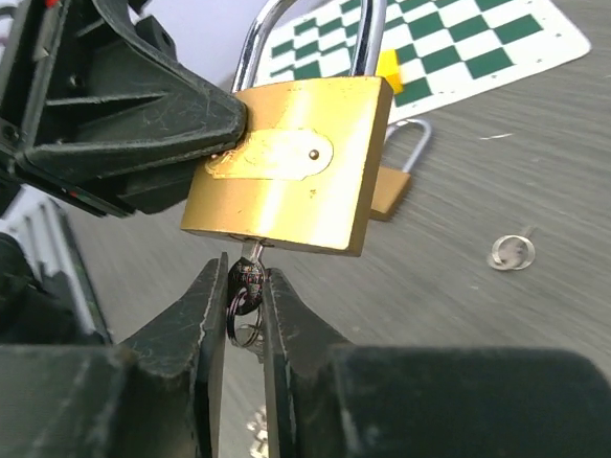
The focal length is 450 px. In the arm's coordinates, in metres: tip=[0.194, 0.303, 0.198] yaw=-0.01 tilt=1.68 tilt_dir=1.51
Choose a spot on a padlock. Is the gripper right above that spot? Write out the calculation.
Padlock: at (280, 191)
Going straight down, the gripper lands at: (245, 275)
Offset right in the image ≈ 0.022 m
Offset up in the image ≈ 0.008 m
Image right, in the arm's axes = (cos(yaw), sin(yaw)) = (cos(-0.01), sin(-0.01)) = (1.000, -0.010)
Image up, in the arm's axes = (-sin(yaw), cos(yaw)) = (0.010, 1.000)
Move = offset right × image right + offset up × image up = 0.022 × (1.000, -0.010) + 0.008 × (0.010, 1.000) = (0.022, 0.008) m
Target = tip + move = (0.194, 0.303) + (0.022, 0.008) = (0.216, 0.311) m
Distance to move = √(0.022² + 0.008²) = 0.023 m
Lined up (within 0.02 m)? 0.023 ≥ 0.02, so no
